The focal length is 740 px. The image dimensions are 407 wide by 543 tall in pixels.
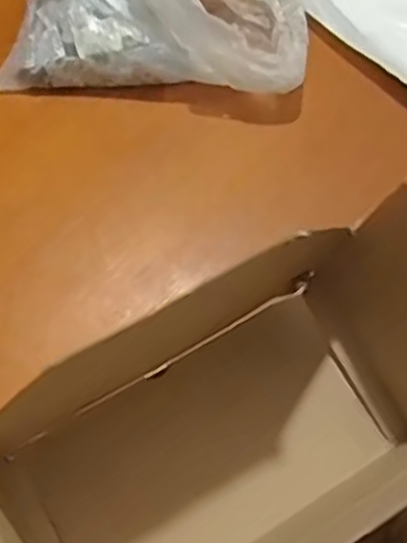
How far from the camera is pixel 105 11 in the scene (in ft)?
2.12

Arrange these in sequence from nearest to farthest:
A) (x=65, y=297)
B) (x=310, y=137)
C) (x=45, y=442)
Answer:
(x=45, y=442) < (x=65, y=297) < (x=310, y=137)

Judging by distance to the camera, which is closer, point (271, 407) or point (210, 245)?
point (271, 407)

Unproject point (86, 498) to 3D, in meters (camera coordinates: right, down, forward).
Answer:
(-0.083, 0.161, 0.522)

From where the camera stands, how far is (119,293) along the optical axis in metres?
0.59

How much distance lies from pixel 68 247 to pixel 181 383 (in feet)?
0.50

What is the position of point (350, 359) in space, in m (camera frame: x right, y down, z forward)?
(0.113, 0.068, 0.564)

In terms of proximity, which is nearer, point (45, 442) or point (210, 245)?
point (45, 442)

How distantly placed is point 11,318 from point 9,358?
0.04 m

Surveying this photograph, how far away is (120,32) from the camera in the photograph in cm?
64.4

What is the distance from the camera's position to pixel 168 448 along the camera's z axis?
54.9 centimetres

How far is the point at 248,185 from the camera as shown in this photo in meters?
0.66

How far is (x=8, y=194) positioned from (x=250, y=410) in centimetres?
27.9

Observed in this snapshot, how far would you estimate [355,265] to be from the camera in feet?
1.62

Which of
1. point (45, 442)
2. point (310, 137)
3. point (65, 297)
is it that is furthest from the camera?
point (310, 137)

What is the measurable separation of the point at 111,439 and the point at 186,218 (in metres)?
0.20

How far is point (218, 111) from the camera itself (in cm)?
67.6

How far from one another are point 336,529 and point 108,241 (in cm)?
28.9

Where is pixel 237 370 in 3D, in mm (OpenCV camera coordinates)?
(26, 76, 568)

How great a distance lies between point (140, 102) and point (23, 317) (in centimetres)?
22.9

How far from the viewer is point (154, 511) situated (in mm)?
531

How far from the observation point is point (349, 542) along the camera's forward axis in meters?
0.53

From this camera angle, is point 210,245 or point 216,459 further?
point 210,245
